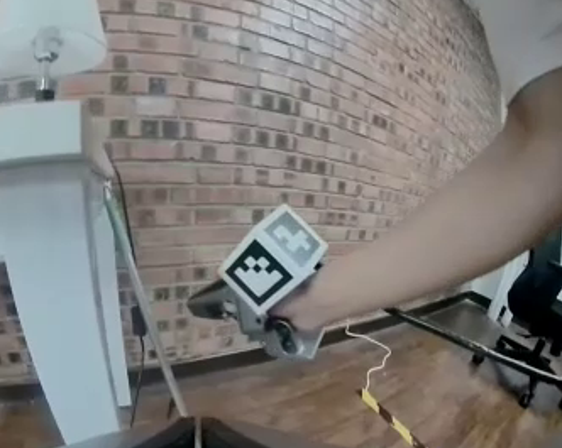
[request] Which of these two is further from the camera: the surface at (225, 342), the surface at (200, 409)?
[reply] the surface at (225, 342)
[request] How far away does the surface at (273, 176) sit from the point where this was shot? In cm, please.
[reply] 92.7 centimetres
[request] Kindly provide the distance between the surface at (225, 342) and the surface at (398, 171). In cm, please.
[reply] 125.3 centimetres
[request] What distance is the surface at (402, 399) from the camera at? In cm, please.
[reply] 93.7 centimetres
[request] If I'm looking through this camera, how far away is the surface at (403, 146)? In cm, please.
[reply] 147.0 centimetres
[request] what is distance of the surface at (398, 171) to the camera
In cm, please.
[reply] 145.9 centimetres
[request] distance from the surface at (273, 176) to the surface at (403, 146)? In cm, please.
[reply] 92.9 centimetres
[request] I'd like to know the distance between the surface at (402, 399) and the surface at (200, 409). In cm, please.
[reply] 84.6 centimetres
